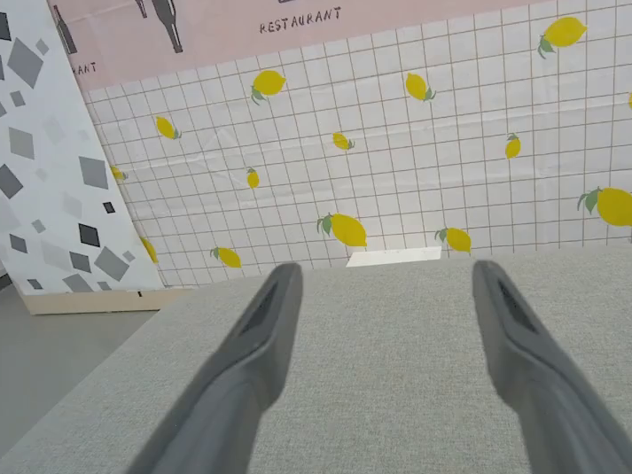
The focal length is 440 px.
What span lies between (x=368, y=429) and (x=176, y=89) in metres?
0.937

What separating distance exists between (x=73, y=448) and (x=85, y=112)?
38.09 inches

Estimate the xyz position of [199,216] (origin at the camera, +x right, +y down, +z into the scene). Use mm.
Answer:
(-297, -53, 1159)

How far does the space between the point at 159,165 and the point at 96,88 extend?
0.720 ft

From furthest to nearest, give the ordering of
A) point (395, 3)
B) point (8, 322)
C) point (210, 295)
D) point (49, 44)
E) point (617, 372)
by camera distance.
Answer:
1. point (8, 322)
2. point (49, 44)
3. point (395, 3)
4. point (210, 295)
5. point (617, 372)

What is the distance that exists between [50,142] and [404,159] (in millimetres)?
911

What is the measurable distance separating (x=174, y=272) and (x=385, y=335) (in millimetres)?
1016

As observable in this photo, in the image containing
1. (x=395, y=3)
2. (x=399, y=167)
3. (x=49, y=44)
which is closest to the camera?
(x=395, y=3)

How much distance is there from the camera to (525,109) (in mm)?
822

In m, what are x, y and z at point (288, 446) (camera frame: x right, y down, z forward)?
(-0.018, 0.138, 0.287)

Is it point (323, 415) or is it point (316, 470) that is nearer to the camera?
point (316, 470)

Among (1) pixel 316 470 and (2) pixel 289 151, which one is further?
(2) pixel 289 151

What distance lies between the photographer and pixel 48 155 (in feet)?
3.964

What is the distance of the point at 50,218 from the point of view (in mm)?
1318

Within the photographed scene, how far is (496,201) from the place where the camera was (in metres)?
0.914

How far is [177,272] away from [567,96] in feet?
3.482

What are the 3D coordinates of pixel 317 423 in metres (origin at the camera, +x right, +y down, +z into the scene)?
(0.001, 0.128, 0.298)

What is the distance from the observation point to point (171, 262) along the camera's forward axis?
1258 millimetres

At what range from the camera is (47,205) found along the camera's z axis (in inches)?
51.07

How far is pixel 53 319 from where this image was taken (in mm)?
1494

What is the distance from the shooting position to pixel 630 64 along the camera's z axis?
2.410ft

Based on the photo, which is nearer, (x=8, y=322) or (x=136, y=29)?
(x=136, y=29)

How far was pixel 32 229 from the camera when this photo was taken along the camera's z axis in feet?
4.463
